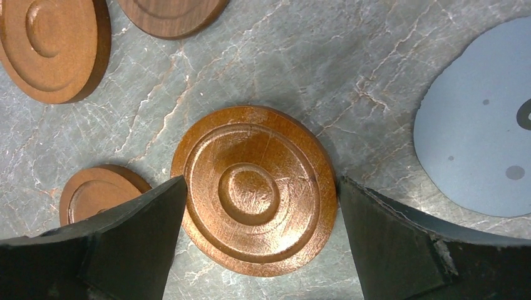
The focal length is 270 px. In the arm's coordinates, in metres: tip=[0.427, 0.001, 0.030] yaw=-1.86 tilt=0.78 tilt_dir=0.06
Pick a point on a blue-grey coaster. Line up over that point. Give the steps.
Blue-grey coaster: at (473, 121)
Where the gripper would land: (267, 176)
Gap right in the image ≈ 0.101 m
Gap up in the image ≈ 0.034 m
Image right, in the arm's axes = (cos(yaw), sin(yaw)) = (cos(-1.86), sin(-1.86)) = (-0.285, -0.958)
Image up, in the arm's axes = (-sin(yaw), cos(yaw)) = (0.958, -0.285)
Move = gap right × image right + gap up × image up = 0.101 × (-0.285, -0.958) + 0.034 × (0.958, -0.285) = (0.004, -0.106) m
Goal = tip + move = (0.427, 0.001) + (0.004, -0.106) = (0.431, -0.105) m
Distance to move = √(0.004² + (-0.106)²) = 0.106 m
Already lined up (within 0.02 m)? 0.106 ≥ 0.02, so no
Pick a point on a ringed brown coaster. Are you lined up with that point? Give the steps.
Ringed brown coaster: at (251, 160)
Where the gripper would land: (267, 176)
Gap right in the image ≈ -0.010 m
Gap up in the image ≈ 0.010 m
Image right, in the arm's axes = (cos(yaw), sin(yaw)) = (cos(-1.86), sin(-1.86)) = (-0.285, -0.958)
Image up, in the arm's axes = (-sin(yaw), cos(yaw)) = (0.958, -0.285)
Move = gap right × image right + gap up × image up = -0.010 × (-0.285, -0.958) + 0.010 × (0.958, -0.285) = (0.012, 0.007) m
Goal = tip + move = (0.427, 0.001) + (0.012, 0.007) = (0.439, 0.008) m
Distance to move = √(0.012² + 0.007²) = 0.014 m
Lined up (within 0.02 m)? 0.014 < 0.02, so yes
